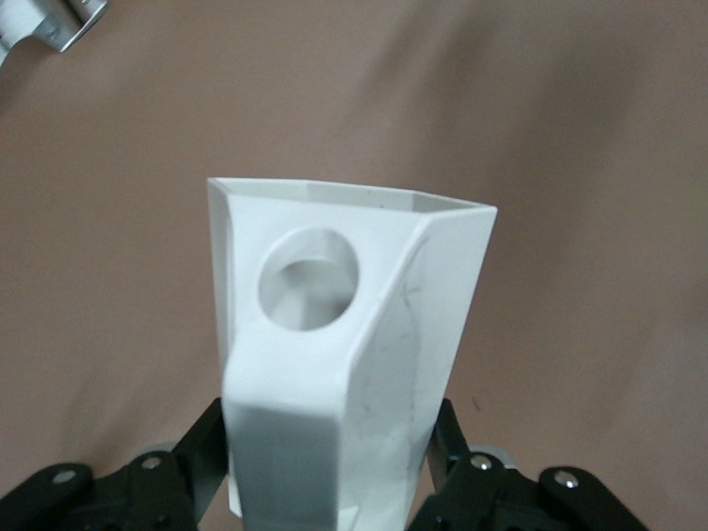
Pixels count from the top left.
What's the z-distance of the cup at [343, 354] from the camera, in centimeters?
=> Approximately 10.7 centimeters.
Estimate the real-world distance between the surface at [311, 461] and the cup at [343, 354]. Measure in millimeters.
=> Approximately 30 millimeters.
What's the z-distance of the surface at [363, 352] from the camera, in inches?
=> Approximately 4.4 inches.
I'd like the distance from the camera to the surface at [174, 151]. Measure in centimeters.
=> Approximately 51.1 centimeters.
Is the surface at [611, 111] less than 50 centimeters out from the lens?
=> No.
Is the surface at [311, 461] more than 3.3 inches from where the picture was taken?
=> Yes.
